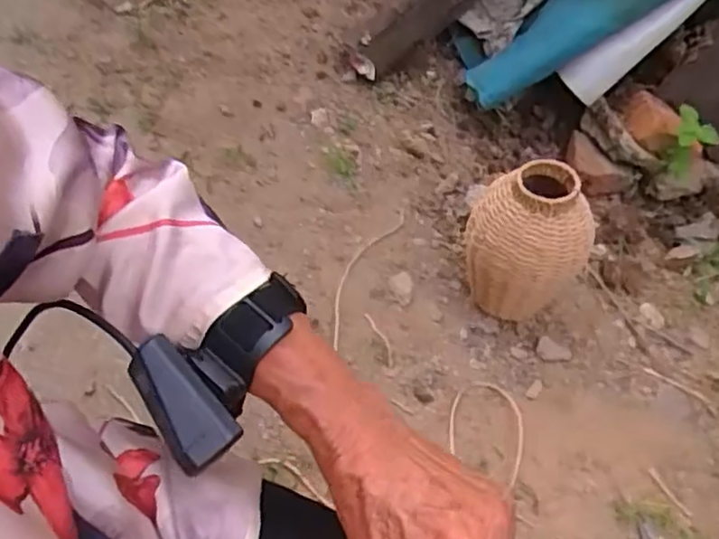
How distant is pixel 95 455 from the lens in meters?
0.391

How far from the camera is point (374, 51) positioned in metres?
1.408

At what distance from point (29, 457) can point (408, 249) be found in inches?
37.15

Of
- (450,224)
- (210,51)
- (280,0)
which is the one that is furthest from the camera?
(280,0)

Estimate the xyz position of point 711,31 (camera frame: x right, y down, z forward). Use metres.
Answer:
(0.618, -0.418, 1.200)

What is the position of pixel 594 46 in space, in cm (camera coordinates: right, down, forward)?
(42.9, -40.6, 124.6)

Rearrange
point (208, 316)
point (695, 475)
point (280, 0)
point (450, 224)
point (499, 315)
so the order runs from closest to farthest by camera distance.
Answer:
1. point (208, 316)
2. point (695, 475)
3. point (499, 315)
4. point (450, 224)
5. point (280, 0)

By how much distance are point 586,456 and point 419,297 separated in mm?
348

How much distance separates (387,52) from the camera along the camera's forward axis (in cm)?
139.7

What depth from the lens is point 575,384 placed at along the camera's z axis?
1036mm

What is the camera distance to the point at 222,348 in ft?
1.183

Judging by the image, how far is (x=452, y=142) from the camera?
1.381 metres

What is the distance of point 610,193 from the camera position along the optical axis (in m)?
1.335

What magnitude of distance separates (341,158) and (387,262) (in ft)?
0.859

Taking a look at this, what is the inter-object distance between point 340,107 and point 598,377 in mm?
749

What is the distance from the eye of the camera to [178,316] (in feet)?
1.195

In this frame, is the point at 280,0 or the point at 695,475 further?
the point at 280,0

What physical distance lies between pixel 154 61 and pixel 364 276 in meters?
0.727

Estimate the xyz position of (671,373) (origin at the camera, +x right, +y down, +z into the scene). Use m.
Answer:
(0.487, 0.161, 1.066)

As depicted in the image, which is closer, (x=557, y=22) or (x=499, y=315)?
(x=499, y=315)

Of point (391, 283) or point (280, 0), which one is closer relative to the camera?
point (391, 283)

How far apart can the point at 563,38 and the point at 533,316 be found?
0.566 metres

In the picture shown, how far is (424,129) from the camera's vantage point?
1374 mm
